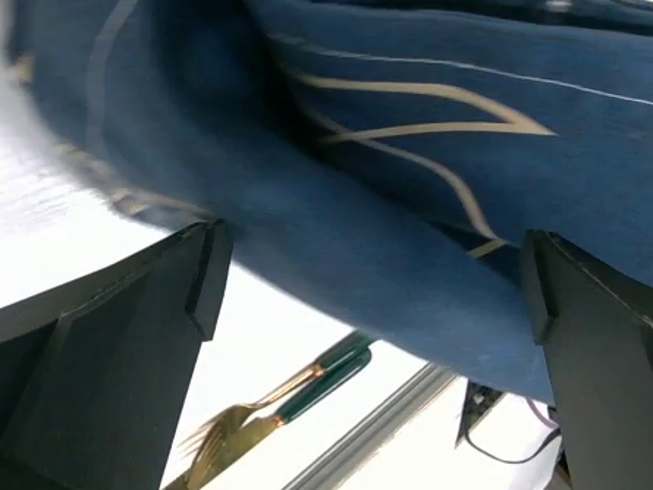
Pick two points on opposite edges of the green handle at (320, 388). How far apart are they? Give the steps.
Actual size ≈ 7.8 cm
Opposite edges: (280, 417), (371, 352)
Apparent size = √((371 - 280)² + (417 - 352)²) = 112 px
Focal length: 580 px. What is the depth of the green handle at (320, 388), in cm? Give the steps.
Depth = focal length × actual size / apparent size = 580 × 7.8 / 112 = 40.4 cm
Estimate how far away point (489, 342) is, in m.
0.17
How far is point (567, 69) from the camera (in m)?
0.14
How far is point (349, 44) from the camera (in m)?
0.15
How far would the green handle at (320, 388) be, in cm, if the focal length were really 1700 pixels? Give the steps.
Depth = focal length × actual size / apparent size = 1700 × 7.8 / 112 = 118.4 cm
